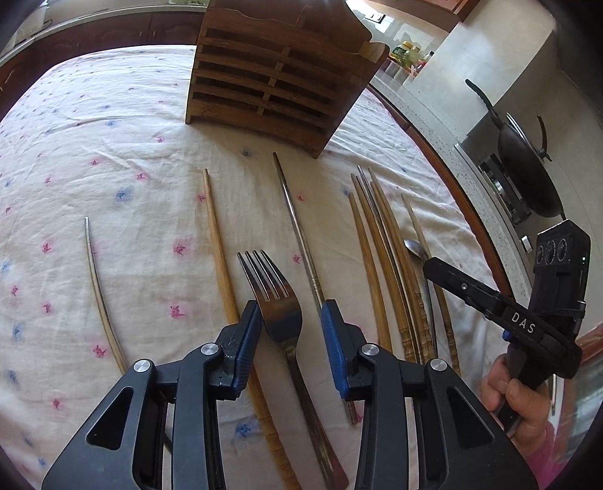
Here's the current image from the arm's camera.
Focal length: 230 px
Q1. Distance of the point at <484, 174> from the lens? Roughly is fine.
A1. 0.46 metres

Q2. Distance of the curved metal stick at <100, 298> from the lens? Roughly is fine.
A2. 0.09 metres

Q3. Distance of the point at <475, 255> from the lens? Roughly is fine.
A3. 0.30 metres

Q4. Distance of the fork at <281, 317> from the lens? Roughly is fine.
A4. 0.11 metres

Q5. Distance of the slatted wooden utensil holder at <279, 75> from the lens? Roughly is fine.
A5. 0.15 metres

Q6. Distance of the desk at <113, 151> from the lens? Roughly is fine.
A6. 0.13 metres

